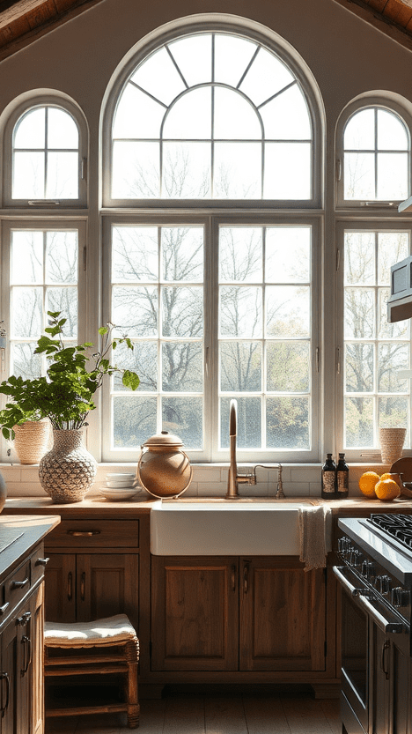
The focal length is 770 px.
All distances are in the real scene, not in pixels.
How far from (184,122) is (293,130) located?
0.68 meters

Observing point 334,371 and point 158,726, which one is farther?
point 334,371

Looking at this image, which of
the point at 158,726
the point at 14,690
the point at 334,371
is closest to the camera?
the point at 14,690

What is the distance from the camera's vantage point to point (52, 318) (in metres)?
4.75

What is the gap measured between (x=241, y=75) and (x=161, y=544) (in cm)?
291

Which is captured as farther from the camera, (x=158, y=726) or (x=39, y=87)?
(x=39, y=87)

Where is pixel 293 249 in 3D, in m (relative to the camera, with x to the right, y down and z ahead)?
(0.54, -0.73, 4.81)

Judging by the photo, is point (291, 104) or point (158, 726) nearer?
point (158, 726)

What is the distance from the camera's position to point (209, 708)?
383cm

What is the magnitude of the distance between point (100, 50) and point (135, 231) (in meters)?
1.09

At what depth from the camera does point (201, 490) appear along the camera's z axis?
15.1 feet

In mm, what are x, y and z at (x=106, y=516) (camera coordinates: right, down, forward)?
(-518, 777, 3998)

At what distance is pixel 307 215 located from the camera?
478 cm

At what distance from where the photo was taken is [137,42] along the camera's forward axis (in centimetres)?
475

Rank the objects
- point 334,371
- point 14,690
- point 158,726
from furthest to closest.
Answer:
point 334,371 > point 158,726 > point 14,690

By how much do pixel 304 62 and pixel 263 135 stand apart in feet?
1.61

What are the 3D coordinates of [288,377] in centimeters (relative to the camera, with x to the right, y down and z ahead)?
(51, 7, 478)

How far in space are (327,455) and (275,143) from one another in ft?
6.43

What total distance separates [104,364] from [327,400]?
136 cm

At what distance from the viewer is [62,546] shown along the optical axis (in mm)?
3980

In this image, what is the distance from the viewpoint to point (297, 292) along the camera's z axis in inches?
189

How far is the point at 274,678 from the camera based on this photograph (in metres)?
3.89

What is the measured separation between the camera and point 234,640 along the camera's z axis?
392cm
